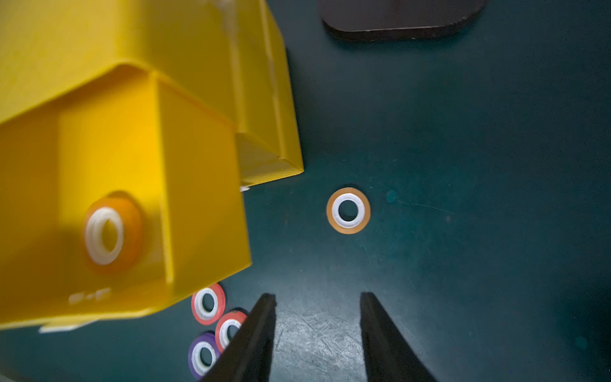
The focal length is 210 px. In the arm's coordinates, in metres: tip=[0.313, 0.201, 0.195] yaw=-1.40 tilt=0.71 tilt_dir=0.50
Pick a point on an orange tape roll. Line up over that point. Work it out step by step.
Orange tape roll: pixel (115, 211)
Going straight down, the gripper lands at: (351, 261)
Gap right in the picture ≈ -0.144 m
Gap up in the picture ≈ 0.043 m
Picture right, in the arm's axes = (cos(yaw), sin(yaw)) = (cos(-1.40), sin(-1.40)) = (0.170, -0.985)
Picture up, in the arm's axes = (-sin(yaw), cos(yaw)) = (0.985, 0.170)
Move = gap right × picture right + gap up × picture up = -0.144 × (0.170, -0.985) + 0.043 × (0.985, 0.170) = (0.018, 0.149) m
New position = tip + move = (0.313, 0.201) + (0.018, 0.149) = (0.331, 0.350) m
Distance to move = √(0.018² + 0.149²) = 0.150 m
Lined up already (within 0.02 m)? 0.150 ≥ 0.02, so no
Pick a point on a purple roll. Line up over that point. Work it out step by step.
Purple roll: pixel (204, 341)
Going straight down, the gripper lands at: (351, 261)
Gap right in the picture ≈ -0.204 m
Gap up in the picture ≈ -0.107 m
Picture right, in the arm's axes = (cos(yaw), sin(yaw)) = (cos(-1.40), sin(-1.40)) = (0.170, -0.985)
Picture up, in the arm's axes = (-sin(yaw), cos(yaw)) = (0.985, 0.170)
Move = gap right × picture right + gap up × picture up = -0.204 × (0.170, -0.985) + (-0.107) × (0.985, 0.170) = (-0.140, 0.183) m
New position = tip + move = (0.313, 0.201) + (-0.140, 0.183) = (0.173, 0.384) m
Distance to move = √((-0.140)² + 0.183²) = 0.230 m
Lined up already (within 0.02 m)? 0.230 ≥ 0.02, so no
